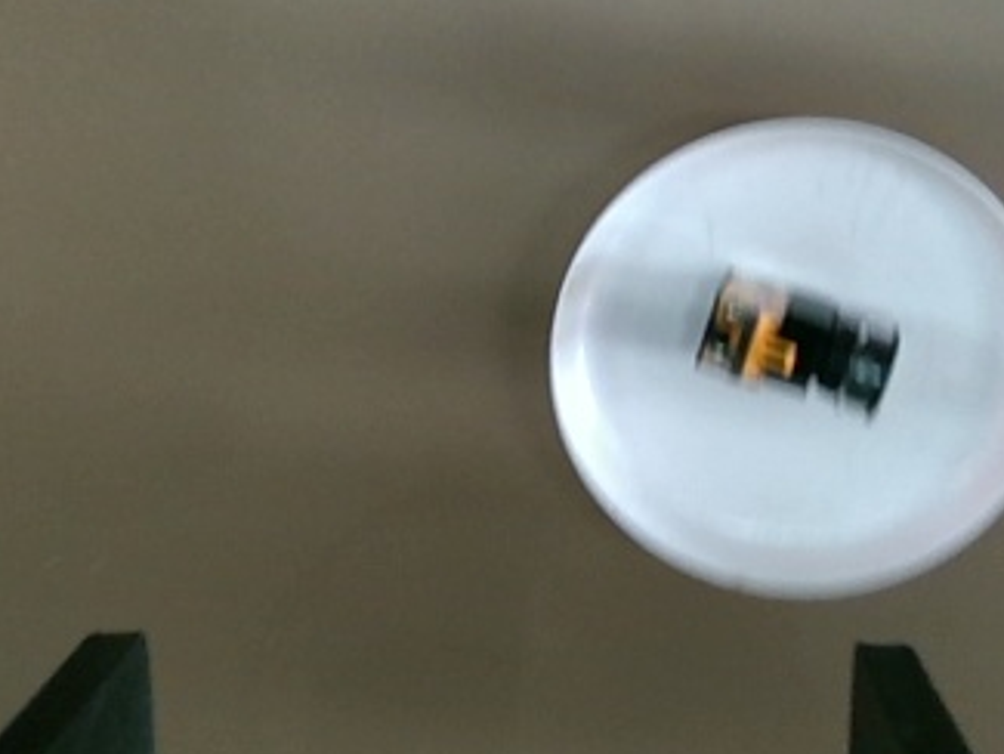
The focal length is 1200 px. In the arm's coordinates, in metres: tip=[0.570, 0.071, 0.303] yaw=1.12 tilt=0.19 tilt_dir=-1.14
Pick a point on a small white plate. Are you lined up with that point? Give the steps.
Small white plate: pixel (773, 492)
Where the gripper would land: (646, 200)
Error right in the image ≈ 0.049 m
Error up in the image ≈ -0.120 m
Image right, in the arm's axes = (cos(yaw), sin(yaw)) = (cos(1.12), sin(1.12)) = (0.436, 0.900)
Image up, in the arm's axes = (-sin(yaw), cos(yaw)) = (-0.900, 0.436)
Move = error right · image right + error up · image up = 0.049 · (0.436, 0.900) + (-0.120) · (-0.900, 0.436) = (0.129, -0.008) m
New position = tip + move = (0.570, 0.071) + (0.129, -0.008) = (0.699, 0.063) m
Length of the move = √(0.129² + (-0.008)²) = 0.129 m
Lined up (within 0.02 m)? 0.129 ≥ 0.02, so no
